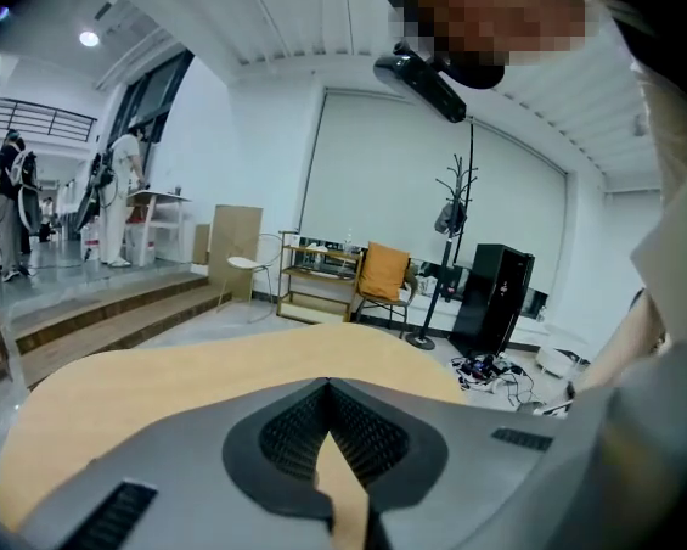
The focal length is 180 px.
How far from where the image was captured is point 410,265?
1919mm

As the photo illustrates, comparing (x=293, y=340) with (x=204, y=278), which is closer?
(x=293, y=340)

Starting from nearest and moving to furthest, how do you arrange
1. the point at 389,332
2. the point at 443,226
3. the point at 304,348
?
1. the point at 304,348
2. the point at 443,226
3. the point at 389,332

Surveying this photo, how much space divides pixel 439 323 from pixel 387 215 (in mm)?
1240

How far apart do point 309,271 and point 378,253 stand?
67.1cm

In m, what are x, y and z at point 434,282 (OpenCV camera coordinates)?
(0.987, 0.076, 1.897)

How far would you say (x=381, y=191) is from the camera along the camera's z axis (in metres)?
1.824

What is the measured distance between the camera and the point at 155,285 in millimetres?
1116

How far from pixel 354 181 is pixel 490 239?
164.0 cm

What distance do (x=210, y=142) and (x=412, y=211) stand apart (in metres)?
2.456

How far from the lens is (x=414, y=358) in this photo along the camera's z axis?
1.720ft

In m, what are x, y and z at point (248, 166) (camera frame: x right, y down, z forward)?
(-0.980, -1.182, 1.663)

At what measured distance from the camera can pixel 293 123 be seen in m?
1.576

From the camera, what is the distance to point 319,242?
1.982m

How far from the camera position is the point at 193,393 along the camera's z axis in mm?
224

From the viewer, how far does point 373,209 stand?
1857 millimetres

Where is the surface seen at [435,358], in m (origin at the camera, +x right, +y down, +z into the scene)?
(0.797, 0.693, 1.396)

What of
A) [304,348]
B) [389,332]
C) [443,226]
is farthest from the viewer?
[389,332]

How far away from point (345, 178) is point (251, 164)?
1.016 meters

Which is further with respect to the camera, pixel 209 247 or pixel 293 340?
pixel 209 247

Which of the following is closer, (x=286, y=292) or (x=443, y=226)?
(x=443, y=226)

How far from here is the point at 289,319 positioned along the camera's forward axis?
1592 millimetres

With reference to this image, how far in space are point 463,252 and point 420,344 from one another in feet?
3.683
